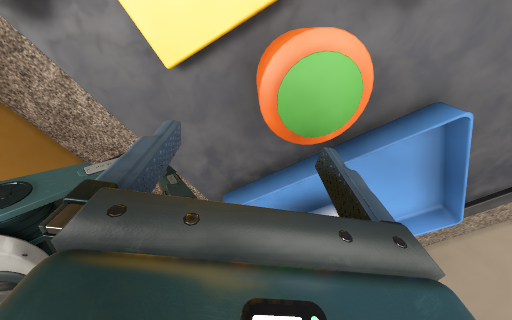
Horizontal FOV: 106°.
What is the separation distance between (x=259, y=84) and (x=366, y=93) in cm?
9.0

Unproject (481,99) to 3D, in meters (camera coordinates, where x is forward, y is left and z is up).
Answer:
(0.250, -0.293, 0.079)

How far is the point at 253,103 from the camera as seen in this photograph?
24.6 cm

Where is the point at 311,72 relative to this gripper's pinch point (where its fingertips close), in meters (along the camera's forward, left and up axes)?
(-0.012, -0.043, 0.052)

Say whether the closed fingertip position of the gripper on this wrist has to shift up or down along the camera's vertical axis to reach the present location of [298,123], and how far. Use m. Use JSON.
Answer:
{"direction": "up", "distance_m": 0.019}

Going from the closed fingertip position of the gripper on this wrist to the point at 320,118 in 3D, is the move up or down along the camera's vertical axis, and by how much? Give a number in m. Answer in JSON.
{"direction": "up", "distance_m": 0.023}

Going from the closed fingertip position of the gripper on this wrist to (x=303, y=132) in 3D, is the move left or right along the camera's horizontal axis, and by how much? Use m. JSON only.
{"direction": "right", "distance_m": 0.044}

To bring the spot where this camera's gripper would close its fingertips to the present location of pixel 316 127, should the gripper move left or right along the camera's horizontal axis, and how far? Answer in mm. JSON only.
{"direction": "right", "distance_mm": 54}

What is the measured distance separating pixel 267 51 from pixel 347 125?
10.4cm

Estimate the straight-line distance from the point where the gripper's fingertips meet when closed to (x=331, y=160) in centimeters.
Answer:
5.9

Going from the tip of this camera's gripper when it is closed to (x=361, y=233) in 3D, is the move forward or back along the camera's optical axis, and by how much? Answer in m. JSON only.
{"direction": "back", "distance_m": 0.085}

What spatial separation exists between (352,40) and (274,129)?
88 millimetres

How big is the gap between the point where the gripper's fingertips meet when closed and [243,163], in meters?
0.146

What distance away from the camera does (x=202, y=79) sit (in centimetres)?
22.8

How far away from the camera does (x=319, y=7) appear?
19.4 cm

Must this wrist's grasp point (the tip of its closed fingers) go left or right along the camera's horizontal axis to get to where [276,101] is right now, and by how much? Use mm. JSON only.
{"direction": "right", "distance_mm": 19}

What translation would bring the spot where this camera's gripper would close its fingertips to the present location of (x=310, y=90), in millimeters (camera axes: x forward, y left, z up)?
(-6, -44, 42)

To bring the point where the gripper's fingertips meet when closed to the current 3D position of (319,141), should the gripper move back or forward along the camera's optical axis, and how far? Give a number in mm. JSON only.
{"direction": "forward", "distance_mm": 34}

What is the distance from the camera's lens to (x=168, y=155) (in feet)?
0.397

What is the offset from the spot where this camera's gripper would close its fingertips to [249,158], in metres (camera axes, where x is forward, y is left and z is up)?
(0.139, 0.008, -0.009)
